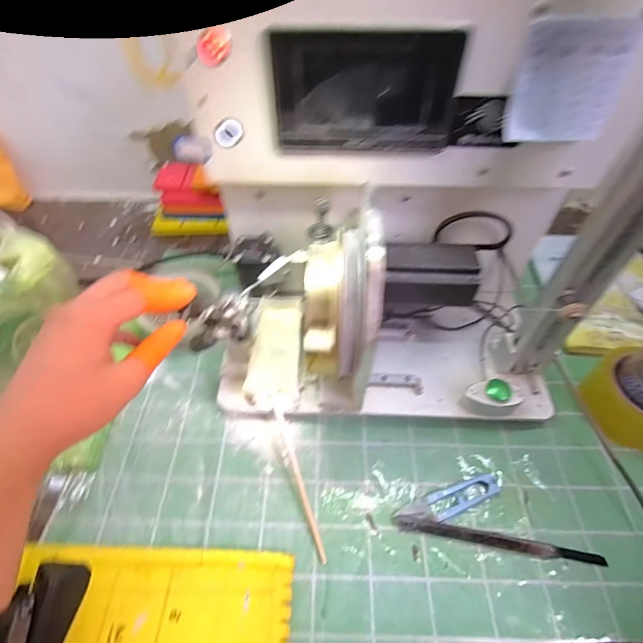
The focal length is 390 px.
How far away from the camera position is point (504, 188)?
0.357 metres

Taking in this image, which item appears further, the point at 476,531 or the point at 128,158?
the point at 128,158

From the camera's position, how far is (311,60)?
274mm

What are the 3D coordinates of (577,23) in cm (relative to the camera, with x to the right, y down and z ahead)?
(16.6, -19.4, 25.4)

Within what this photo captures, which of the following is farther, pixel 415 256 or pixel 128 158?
pixel 128 158

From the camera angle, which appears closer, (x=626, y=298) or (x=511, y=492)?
(x=511, y=492)

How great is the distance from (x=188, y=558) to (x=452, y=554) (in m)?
0.223

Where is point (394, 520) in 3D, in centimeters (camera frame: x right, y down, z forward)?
(6.6, 18.0, 35.3)

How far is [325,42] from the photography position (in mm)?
266

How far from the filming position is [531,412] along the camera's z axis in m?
0.400

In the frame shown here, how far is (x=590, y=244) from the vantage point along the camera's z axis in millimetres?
297

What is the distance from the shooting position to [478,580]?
32.6 centimetres

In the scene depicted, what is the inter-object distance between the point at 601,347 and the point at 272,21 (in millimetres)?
468

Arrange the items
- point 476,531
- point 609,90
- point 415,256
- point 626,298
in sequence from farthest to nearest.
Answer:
point 626,298
point 415,256
point 476,531
point 609,90

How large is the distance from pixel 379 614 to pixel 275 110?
40.4 centimetres

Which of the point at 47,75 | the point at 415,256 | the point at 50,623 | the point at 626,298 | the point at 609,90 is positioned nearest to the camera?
the point at 50,623

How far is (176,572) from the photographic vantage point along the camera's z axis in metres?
0.309

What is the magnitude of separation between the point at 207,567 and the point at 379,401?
21.1 cm

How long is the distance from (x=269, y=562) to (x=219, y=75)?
1.234ft

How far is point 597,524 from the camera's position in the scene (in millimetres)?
353

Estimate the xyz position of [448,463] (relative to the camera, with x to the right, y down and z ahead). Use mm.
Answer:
(128, 143, 393)

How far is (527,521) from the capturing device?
0.355 meters

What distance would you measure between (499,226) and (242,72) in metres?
0.285
